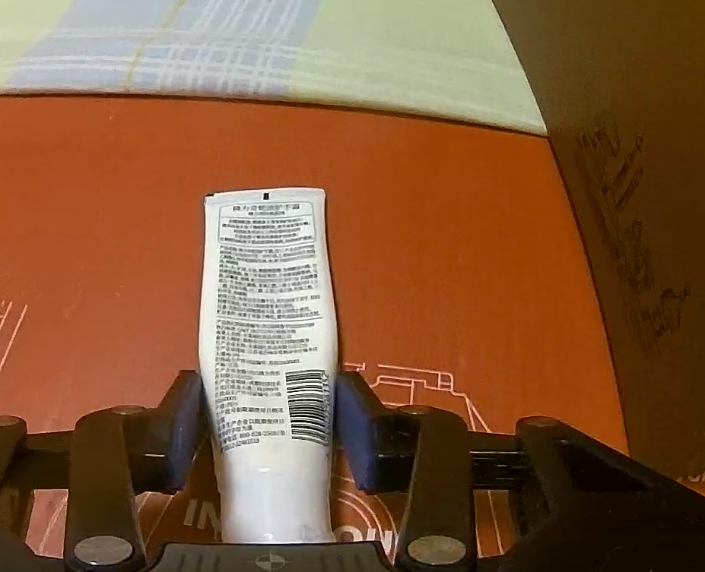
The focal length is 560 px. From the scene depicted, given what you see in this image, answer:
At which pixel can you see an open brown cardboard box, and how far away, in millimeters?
[689, 119], 137 millimeters

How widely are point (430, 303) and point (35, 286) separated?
5.60 inches

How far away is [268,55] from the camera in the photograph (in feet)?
0.845

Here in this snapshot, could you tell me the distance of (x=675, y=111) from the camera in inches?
5.66

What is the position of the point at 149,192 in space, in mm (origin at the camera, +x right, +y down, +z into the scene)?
(-79, -37, 212)

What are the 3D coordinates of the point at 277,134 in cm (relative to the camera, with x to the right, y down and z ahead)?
(-3.1, -6.4, 23.3)

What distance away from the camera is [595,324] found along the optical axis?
197mm

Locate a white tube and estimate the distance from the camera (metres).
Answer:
[267, 317], 0.159 metres

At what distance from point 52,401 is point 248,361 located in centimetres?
7.2

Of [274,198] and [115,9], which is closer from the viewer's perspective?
[274,198]

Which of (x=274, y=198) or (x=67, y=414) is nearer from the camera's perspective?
(x=67, y=414)

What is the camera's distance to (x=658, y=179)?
15.7 cm

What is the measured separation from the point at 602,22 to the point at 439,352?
0.135 m

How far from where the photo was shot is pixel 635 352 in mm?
172

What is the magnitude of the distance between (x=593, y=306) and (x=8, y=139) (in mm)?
260

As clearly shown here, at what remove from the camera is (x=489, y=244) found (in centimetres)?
21.1

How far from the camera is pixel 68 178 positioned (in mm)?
212

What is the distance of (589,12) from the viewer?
0.190 metres
